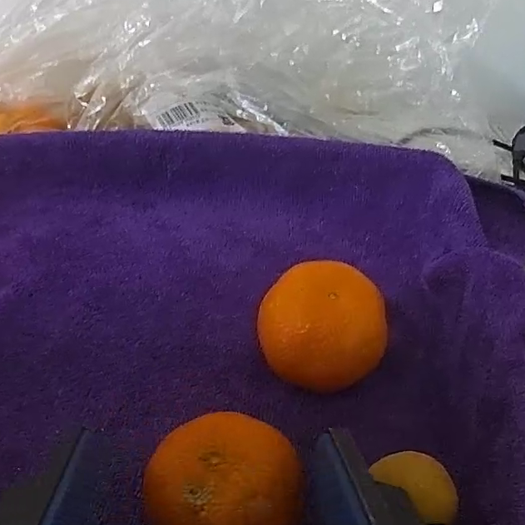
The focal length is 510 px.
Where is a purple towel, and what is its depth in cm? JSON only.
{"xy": [50, 284], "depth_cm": 21.5}
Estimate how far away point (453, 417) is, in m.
0.146
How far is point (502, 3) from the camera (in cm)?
31.0
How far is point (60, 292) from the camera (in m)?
0.211
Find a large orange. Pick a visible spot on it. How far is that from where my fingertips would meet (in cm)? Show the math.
Where the fingertips would meet: at (210, 449), depth ≈ 12.9 cm
Large orange: at (322, 332), depth ≈ 14.7 cm
Ahead = object depth - fingertip depth = 14.7 - 12.9 = 1.8 cm
Right of the fingertips ≈ 3.3 cm
Down from the fingertips ≈ -2.9 cm
Distance = √(ahead² + right² + down²) = √(1.8² + 3.3² + (-2.9)²) = 4.7 cm
